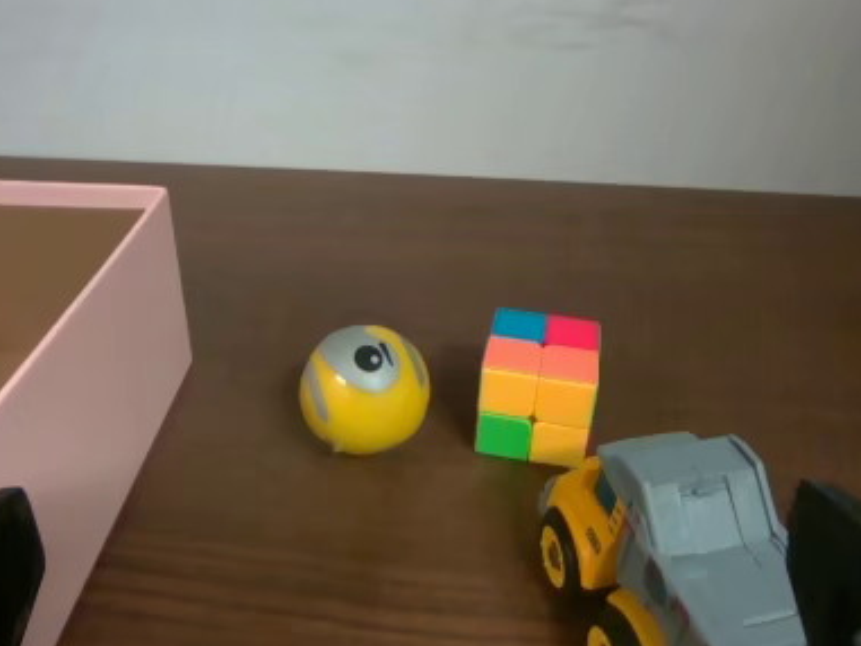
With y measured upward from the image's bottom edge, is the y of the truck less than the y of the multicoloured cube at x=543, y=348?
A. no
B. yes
B. yes
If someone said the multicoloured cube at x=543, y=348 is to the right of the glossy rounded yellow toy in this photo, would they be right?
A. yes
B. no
A. yes
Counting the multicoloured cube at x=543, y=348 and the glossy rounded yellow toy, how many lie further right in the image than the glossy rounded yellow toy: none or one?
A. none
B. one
B. one
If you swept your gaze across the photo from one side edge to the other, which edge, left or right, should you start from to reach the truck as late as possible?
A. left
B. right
A. left
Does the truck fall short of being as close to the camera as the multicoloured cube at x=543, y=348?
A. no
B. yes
A. no
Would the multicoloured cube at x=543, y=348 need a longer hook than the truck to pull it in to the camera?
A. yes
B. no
A. yes
